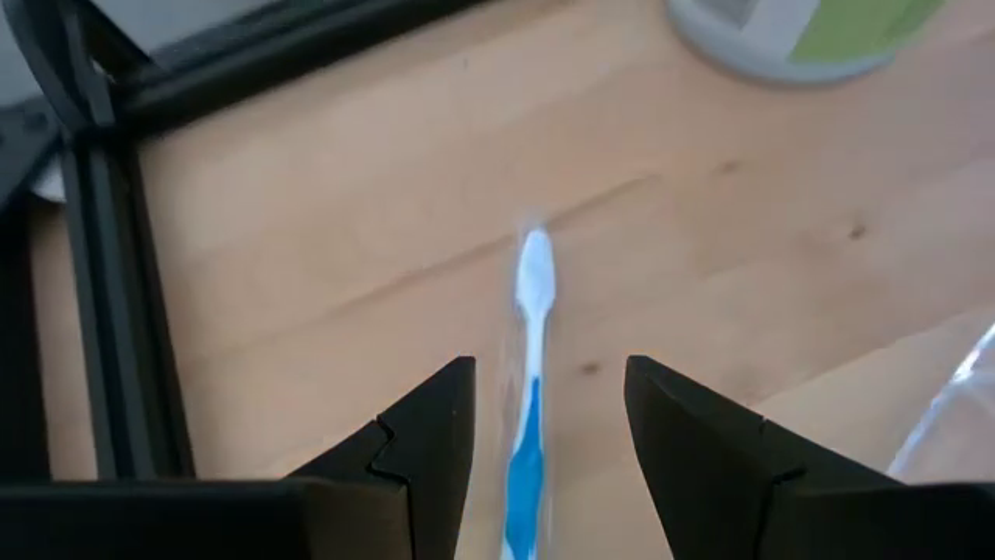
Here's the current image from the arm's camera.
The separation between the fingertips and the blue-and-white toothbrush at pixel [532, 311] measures 8 centimetres.
